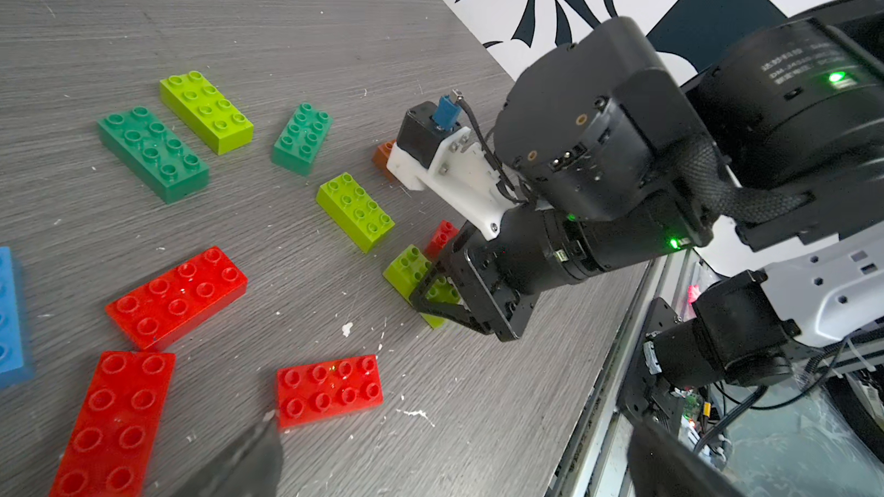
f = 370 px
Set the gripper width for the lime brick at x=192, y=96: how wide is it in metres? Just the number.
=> 0.036
